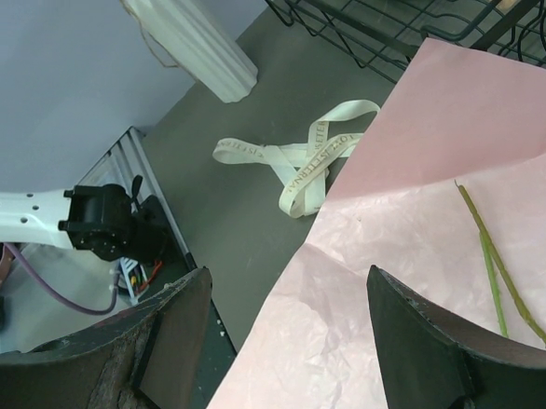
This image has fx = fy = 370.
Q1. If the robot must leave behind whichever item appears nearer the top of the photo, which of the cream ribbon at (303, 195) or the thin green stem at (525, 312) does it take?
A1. The thin green stem.

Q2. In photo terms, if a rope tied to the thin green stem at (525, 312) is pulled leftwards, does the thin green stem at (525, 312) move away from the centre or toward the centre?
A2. Toward the centre.

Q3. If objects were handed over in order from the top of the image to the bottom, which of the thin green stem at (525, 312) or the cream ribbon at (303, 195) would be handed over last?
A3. The thin green stem.

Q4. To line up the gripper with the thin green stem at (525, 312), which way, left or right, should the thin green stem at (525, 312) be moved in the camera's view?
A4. Left.

